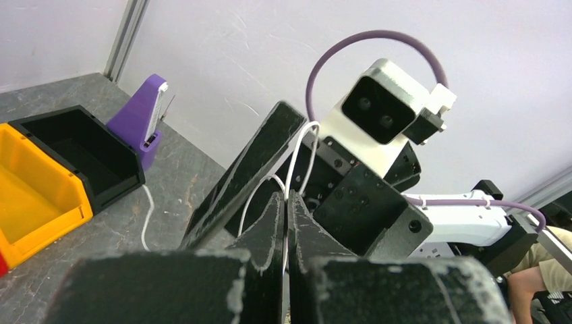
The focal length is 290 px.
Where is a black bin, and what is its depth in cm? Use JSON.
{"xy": [66, 131], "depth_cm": 54.5}
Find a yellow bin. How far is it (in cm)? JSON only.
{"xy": [44, 202], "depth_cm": 46.3}
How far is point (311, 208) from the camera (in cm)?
21.0
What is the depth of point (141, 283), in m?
0.032
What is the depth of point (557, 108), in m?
0.616
